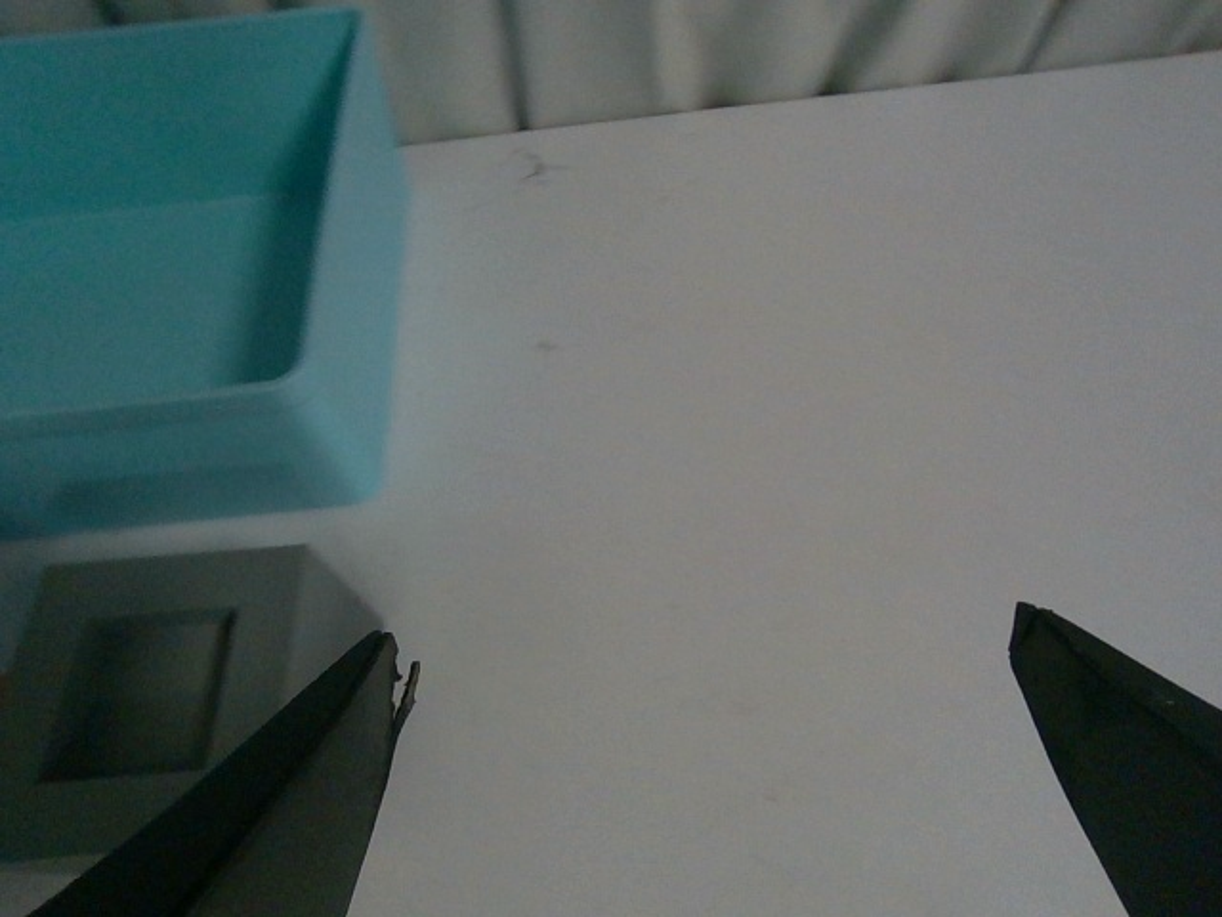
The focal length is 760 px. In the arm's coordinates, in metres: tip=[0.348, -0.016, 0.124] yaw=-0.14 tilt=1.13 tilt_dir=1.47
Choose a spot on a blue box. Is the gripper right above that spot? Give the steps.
Blue box: at (182, 308)
Spot straight below the gripper: (671, 858)
Offset right in the picture ≈ -0.266 m
Offset up in the picture ≈ 0.271 m
Picture right, in the arm's axes = (cos(yaw), sin(yaw)) = (cos(-0.14), sin(-0.14)) = (0.990, -0.140)
Picture up, in the arm's axes = (-sin(yaw), cos(yaw)) = (0.140, 0.990)
Move = offset right × picture right + offset up × picture up = -0.266 × (0.990, -0.140) + 0.271 × (0.140, 0.990) = (-0.225, 0.306) m
New position = tip + move = (0.348, -0.016) + (-0.225, 0.306) = (0.123, 0.290) m
Distance to move = √((-0.225)² + 0.306²) = 0.380 m
Lined up (within 0.02 m)? 0.380 ≥ 0.02, so no
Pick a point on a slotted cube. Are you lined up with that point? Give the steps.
Slotted cube: at (155, 698)
Spot straight below the gripper: (671, 858)
Offset right in the picture ≈ -0.166 m
Offset up in the picture ≈ 0.035 m
Picture right, in the arm's axes = (cos(yaw), sin(yaw)) = (cos(-0.14), sin(-0.14)) = (0.990, -0.140)
Picture up, in the arm's axes = (-sin(yaw), cos(yaw)) = (0.140, 0.990)
Move = offset right × picture right + offset up × picture up = -0.166 × (0.990, -0.140) + 0.035 × (0.140, 0.990) = (-0.159, 0.058) m
New position = tip + move = (0.348, -0.016) + (-0.159, 0.058) = (0.189, 0.042) m
Distance to move = √((-0.159)² + 0.058²) = 0.169 m
Lined up (within 0.02 m)? 0.169 ≥ 0.02, so no
